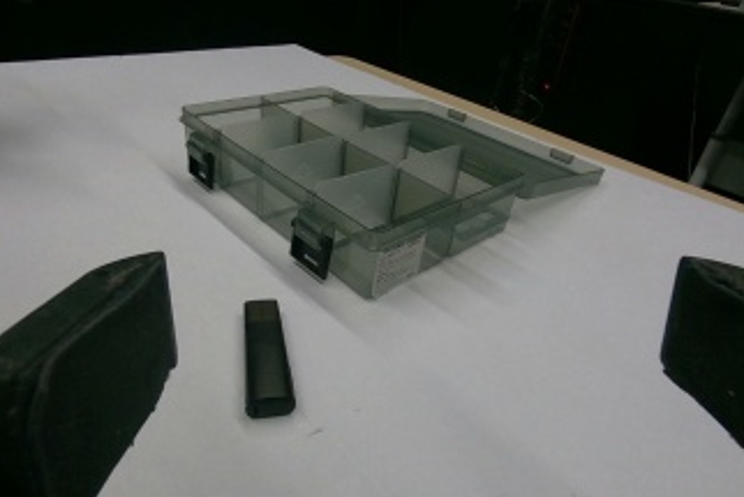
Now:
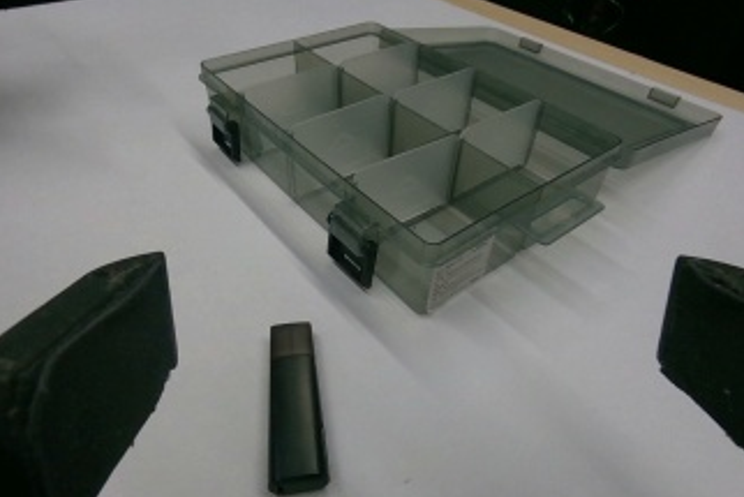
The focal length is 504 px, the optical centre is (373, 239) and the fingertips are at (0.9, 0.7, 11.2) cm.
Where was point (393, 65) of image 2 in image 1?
[344, 117]
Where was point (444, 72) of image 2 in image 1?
[386, 124]
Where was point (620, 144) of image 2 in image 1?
[521, 177]
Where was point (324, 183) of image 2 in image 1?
[289, 195]
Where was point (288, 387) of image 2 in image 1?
[260, 340]
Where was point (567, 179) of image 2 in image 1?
[481, 197]
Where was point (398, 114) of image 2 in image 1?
[348, 152]
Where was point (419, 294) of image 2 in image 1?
[366, 284]
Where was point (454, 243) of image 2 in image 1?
[394, 234]
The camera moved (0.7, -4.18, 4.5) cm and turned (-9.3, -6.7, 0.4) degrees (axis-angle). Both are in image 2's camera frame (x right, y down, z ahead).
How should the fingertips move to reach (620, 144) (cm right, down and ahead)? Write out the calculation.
Match in image 1: (521, 177)
Lens distortion: small
Without the rotation = (521, 177) rotated by (9.3, 6.7, -0.4) degrees = (594, 85)
Disparity in y = 85 − 144 = -59 px
Pixels from centre = 85 − 239 = -154 px
Depth = (focal length × move down − pixels from centre × move ahead) / disparity = (504 × (-4.18) − (-154) × 4.5) / (-59) = (-2106.72 − (-693)) / (-59) = -1413.72 / (-59) = 24.0 cm
Right of the camera = (x − centre x) × depth / focal length = (620 − 373) × 24.0 / 504 = 11.8 cm
Down from the camera = (y − centre y) × depth / focal length = (144 − 239) × 24.0 / 504 = -4.5 cm
From the fingertips = (right, down, depth) − fingertips = (11.8, -4.5, 24.0) − (0.9, 0.7, 11.2) = (10.9, -5.2, 12.8) cm
Would the fingertips close on that exact spot? no
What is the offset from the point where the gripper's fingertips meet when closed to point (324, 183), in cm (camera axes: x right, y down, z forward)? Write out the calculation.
Match in image 1: (289, 195)
Lens distortion: small
Without the rotation = (289, 195) rotated by (9.3, 6.7, -0.4) degrees = (347, 112)
Disparity in y = 112 − 183 = -71 px
Pixels from centre = 112 − 239 = -127 px
Depth = (focal length × move down − pixels from centre × move ahead) / disparity = (504 × (-4.18) − (-127) × 4.5) / (-71) = (-2106.72 − (-571.5)) / (-71) = -1535.22 / (-71) = 21.6 cm
Right of the camera = (x − centre x) × depth / focal length = (324 − 373) × 21.6 / 504 = -2.1 cm
Down from the camera = (y − centre y) × depth / focal length = (183 − 239) × 21.6 / 504 = -2.4 cm
From the fingertips = (right, down, depth) − fingertips = (-2.1, -2.4, 21.6) − (0.9, 0.7, 11.2) = (-3.0, -3.1, 10.4) cm
Would the fingertips close on that exact spot? no
